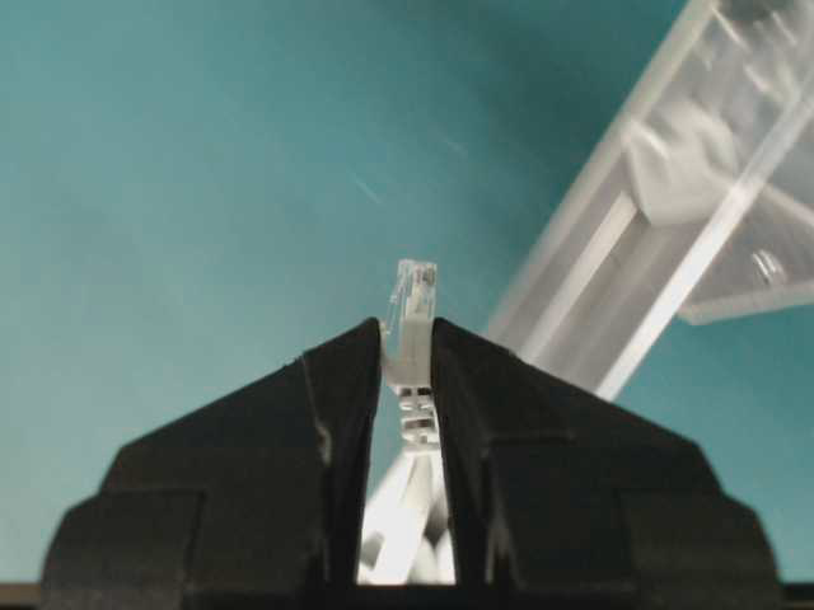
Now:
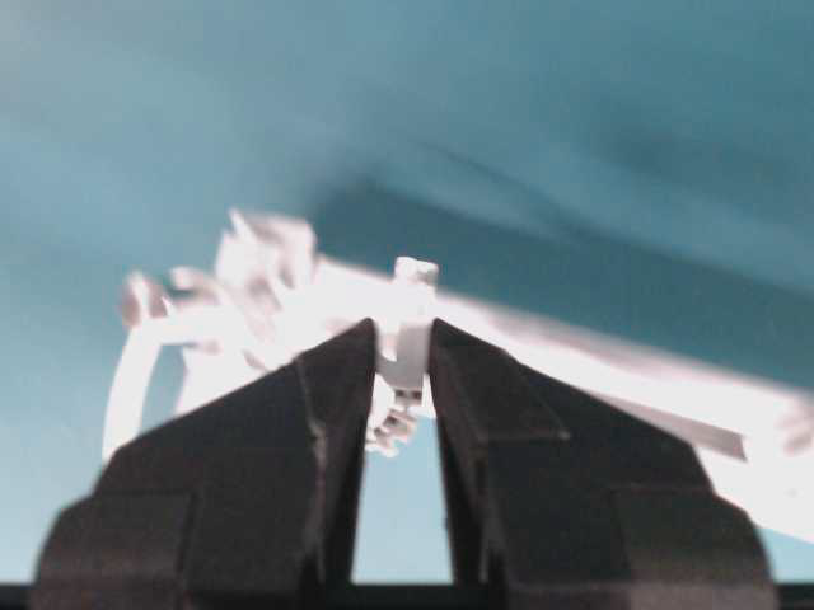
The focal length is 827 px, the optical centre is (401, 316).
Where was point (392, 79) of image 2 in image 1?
out of view
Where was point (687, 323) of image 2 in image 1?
out of view
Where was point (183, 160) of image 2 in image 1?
out of view
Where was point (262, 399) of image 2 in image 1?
on the gripper
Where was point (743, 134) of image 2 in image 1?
out of view
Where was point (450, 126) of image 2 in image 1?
out of view
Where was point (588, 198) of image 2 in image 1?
out of view
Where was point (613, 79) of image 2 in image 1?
out of view
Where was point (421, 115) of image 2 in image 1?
out of view
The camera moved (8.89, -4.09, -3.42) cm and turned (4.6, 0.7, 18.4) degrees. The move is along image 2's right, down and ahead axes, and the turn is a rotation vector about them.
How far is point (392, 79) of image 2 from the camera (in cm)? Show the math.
Same point in image 1: out of view, so can't triangulate
Estimated depth ≈ 23.2 cm
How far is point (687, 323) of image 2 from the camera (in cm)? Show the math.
Same point in image 1: out of view, so can't triangulate
Estimated depth ≈ 20.9 cm
